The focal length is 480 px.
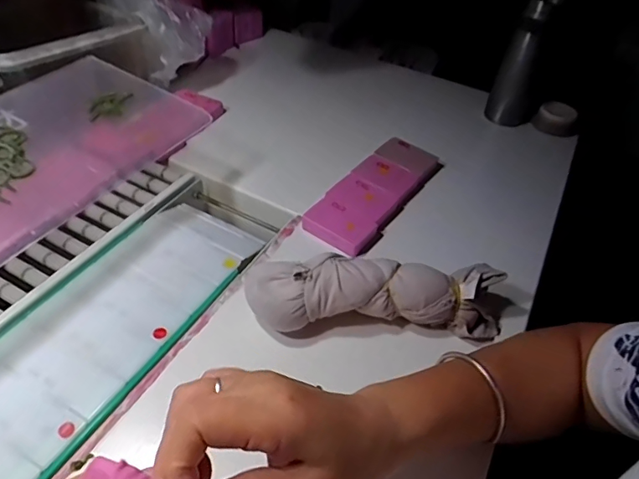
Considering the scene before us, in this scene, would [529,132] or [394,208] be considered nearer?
[394,208]

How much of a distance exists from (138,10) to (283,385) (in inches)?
22.30

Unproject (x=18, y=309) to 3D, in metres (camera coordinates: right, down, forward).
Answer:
(-0.260, 0.060, 0.410)

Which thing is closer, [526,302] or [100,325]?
[100,325]

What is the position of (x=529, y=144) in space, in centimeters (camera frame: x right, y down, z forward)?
(31.7, -14.3, 71.8)

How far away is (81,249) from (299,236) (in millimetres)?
219

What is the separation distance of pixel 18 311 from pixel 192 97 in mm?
367

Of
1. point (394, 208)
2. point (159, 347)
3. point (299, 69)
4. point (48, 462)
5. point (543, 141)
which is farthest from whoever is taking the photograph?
point (299, 69)

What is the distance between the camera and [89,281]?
0.432m

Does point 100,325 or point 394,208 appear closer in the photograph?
point 100,325

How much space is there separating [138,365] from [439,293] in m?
0.258

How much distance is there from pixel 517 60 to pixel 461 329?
17.61 inches

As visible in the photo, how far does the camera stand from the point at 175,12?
62.7 cm

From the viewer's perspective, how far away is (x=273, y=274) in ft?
1.322

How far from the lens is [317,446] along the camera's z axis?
8.96 inches

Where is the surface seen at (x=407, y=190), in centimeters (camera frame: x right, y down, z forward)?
(10.4, -5.8, 56.6)

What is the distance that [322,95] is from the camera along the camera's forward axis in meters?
0.817

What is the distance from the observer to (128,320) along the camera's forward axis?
1.331 ft

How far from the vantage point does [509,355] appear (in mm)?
329

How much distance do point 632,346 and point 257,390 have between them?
0.830 feet

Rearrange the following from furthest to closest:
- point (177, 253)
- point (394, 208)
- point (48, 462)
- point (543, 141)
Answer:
point (543, 141), point (394, 208), point (177, 253), point (48, 462)

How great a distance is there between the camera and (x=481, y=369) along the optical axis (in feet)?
1.064

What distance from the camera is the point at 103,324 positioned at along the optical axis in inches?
15.76
